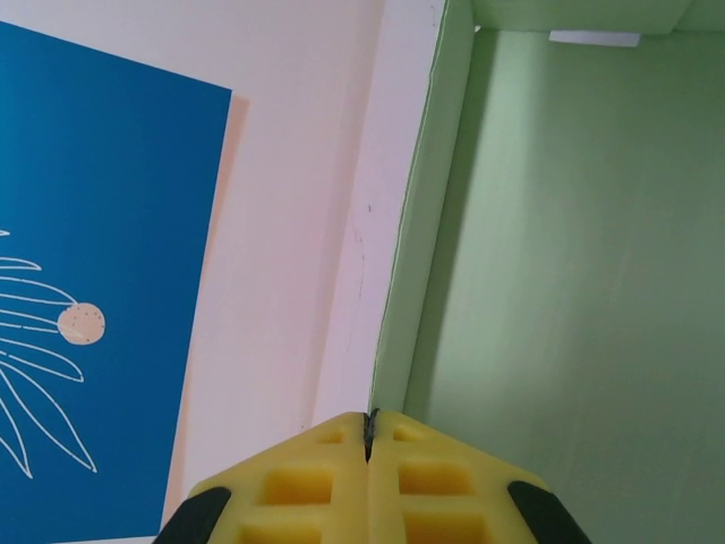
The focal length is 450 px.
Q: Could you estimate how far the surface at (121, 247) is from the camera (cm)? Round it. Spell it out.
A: Thirty-eight centimetres.
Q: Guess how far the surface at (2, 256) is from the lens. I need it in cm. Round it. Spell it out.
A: Thirty-five centimetres.
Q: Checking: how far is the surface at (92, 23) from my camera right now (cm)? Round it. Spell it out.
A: Thirty-seven centimetres.
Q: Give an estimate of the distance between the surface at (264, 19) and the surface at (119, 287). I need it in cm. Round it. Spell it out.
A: Twenty-eight centimetres.
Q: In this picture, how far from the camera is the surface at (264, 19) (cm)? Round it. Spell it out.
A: Forty-two centimetres.
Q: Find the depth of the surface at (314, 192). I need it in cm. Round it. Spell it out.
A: Forty-four centimetres.
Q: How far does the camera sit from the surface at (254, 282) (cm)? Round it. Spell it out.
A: Forty-three centimetres.
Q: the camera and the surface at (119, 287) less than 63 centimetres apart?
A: Yes.
